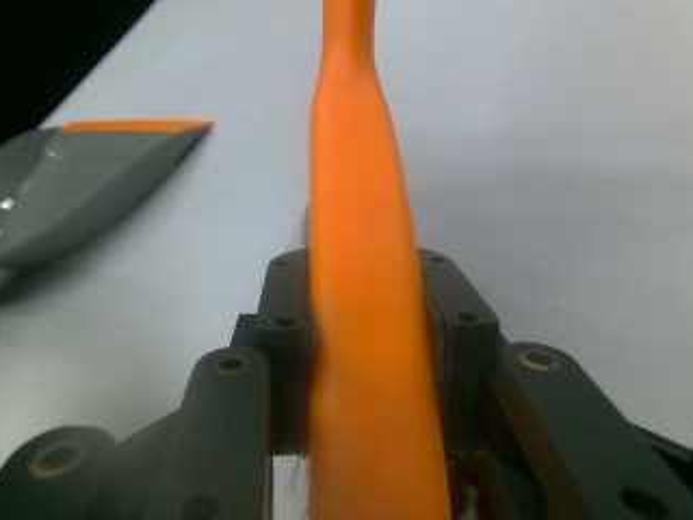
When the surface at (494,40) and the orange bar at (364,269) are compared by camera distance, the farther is the surface at (494,40).
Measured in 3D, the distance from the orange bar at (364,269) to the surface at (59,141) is three hundred sixty-six millimetres.
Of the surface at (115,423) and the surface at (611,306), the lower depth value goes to the surface at (611,306).
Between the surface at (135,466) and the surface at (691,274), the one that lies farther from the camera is the surface at (691,274).
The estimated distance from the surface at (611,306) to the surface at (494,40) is one hundred fifty-two millimetres.
